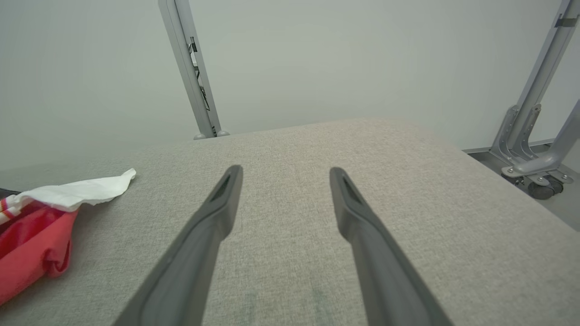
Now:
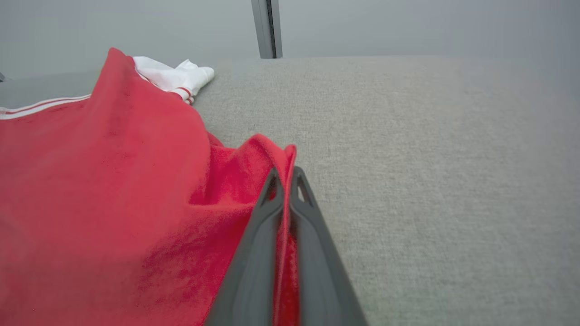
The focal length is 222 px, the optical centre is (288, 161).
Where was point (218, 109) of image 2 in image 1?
[143, 200]
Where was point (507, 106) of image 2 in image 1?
[388, 159]
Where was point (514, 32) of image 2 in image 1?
[405, 89]
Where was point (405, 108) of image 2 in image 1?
[308, 174]
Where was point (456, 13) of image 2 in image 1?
[357, 82]
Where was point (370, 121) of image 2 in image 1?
[279, 191]
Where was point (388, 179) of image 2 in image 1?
[290, 244]
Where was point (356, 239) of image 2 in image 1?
[260, 309]
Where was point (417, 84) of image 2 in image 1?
[319, 151]
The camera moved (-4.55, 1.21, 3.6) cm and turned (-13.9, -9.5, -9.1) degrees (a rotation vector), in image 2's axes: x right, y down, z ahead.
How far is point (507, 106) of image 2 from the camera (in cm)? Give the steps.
Same point in image 1: (388, 159)
Lens distortion: too large to triangulate
Depth by eye ~ 21.2 cm
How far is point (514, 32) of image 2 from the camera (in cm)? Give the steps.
Same point in image 1: (405, 89)
Lens distortion: too large to triangulate
Depth by eye ~ 47.8 cm
